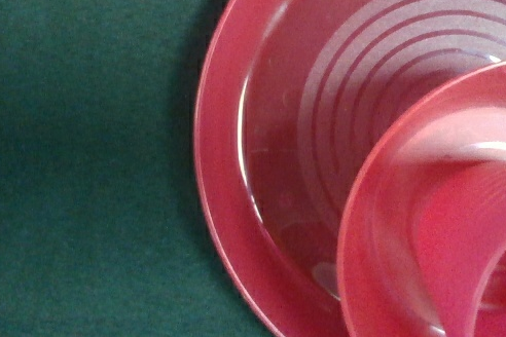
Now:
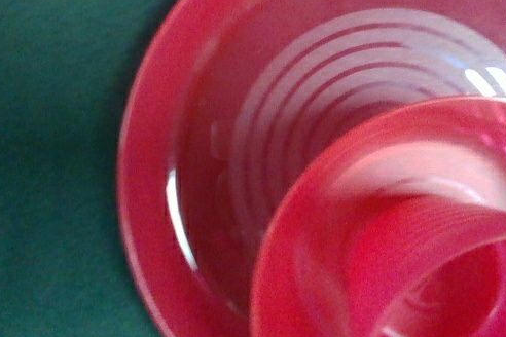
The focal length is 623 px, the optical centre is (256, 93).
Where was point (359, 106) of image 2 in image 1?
[426, 72]
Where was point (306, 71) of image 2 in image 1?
[374, 37]
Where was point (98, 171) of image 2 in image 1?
[165, 133]
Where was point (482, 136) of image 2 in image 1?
out of view
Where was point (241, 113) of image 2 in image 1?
[308, 78]
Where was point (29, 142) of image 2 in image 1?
[97, 103]
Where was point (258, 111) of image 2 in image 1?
[325, 76]
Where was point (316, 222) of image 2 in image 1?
[383, 186]
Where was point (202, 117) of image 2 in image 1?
[270, 81]
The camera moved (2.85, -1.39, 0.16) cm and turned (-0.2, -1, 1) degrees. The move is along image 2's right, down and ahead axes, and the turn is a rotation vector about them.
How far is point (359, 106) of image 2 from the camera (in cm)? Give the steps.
Same point in image 1: (426, 72)
Lens distortion: small
With the camera's turn undone = (426, 72) rotated by (0.2, 1, -1) degrees = (437, 67)
Disparity in x = 437 − 359 = 78 px
Pixels from centre = 437 − 256 = 181 px
Depth = (focal length × move right − pixels from centre × move ahead) / disparity = (623 × 2.85 − 181 × 0.16) / 78 = (1775.55 − 28.96) / 78 = 1746.59 / 78 = 22.4 cm
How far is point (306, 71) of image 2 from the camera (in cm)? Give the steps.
Same point in image 1: (374, 37)
Lens distortion: small
With the camera's turn undone = (374, 37) rotated by (0.2, 1, -1) degrees = (384, 32)
Disparity in x = 384 − 306 = 78 px
Pixels from centre = 384 − 256 = 128 px
Depth = (focal length × move right − pixels from centre × move ahead) / disparity = (623 × 2.85 − 128 × 0.16) / 78 = (1775.55 − 20.48) / 78 = 1755.07 / 78 = 22.5 cm
